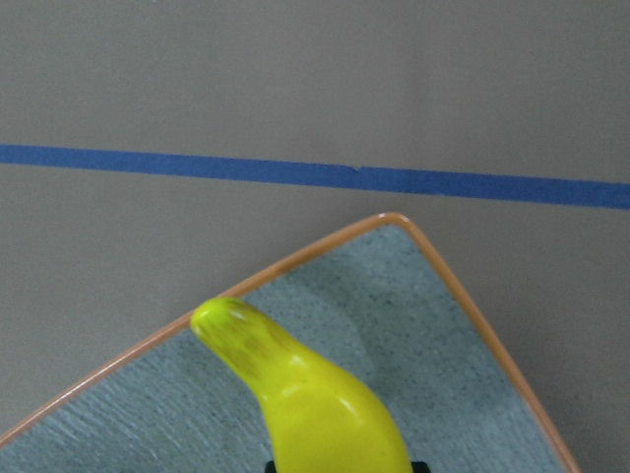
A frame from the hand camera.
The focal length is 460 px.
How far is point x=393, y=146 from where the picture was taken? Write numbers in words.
twenty centimetres
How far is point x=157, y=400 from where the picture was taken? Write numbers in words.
eighteen centimetres
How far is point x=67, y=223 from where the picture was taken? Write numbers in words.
twenty-four centimetres
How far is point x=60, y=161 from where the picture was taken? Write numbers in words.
twenty-four centimetres
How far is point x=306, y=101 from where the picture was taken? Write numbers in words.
twenty centimetres
